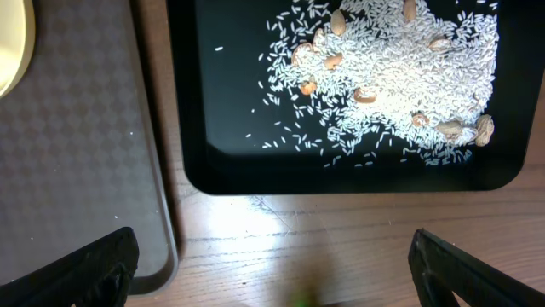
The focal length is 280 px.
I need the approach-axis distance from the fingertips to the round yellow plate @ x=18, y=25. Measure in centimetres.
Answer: 17.6
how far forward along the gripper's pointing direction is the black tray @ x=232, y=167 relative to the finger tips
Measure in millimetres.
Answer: 161
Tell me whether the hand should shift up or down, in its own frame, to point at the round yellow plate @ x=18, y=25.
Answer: up
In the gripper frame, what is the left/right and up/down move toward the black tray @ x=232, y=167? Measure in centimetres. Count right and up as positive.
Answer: (-3.7, -5.1)
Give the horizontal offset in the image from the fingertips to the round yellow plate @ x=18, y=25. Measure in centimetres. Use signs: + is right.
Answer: -20.9
